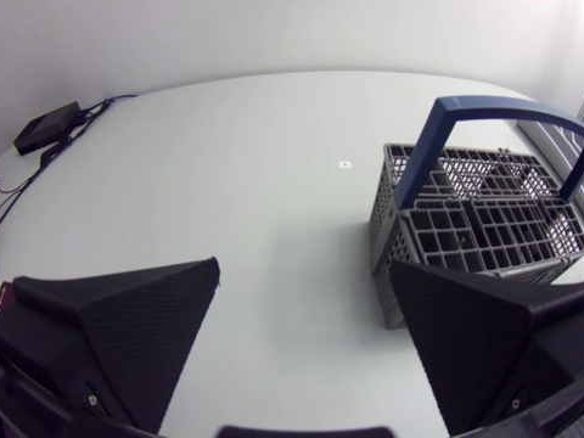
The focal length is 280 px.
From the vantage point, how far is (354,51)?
610 millimetres

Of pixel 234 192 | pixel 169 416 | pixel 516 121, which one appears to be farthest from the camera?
pixel 516 121

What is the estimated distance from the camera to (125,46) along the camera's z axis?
20.19 inches

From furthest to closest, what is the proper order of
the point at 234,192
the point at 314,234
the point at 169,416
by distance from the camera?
1. the point at 234,192
2. the point at 314,234
3. the point at 169,416

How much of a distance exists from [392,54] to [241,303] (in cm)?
70.9

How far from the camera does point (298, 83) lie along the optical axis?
59.3cm

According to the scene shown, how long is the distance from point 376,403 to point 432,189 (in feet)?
0.670

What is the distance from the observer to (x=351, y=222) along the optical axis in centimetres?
34.2

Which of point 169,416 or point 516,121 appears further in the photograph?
point 516,121

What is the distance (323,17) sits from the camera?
53.2 centimetres

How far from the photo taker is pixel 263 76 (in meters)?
0.625

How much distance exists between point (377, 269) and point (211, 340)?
187 mm

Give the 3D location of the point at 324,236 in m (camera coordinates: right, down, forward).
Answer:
(0.039, 0.021, 0.331)

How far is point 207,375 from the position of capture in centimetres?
23.3

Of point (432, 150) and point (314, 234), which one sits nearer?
point (432, 150)

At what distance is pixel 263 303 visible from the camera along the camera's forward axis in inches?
11.06

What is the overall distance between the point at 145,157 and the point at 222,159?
0.516 feet

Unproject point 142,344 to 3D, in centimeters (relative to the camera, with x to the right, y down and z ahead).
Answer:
(-3.8, 3.3, 5.8)

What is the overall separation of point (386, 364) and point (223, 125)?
464mm

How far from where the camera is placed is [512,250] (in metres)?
0.172

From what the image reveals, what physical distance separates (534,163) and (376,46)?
0.535 metres

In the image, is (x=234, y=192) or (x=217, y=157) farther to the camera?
(x=217, y=157)

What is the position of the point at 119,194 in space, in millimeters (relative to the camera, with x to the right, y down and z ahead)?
(-284, -36, 390)
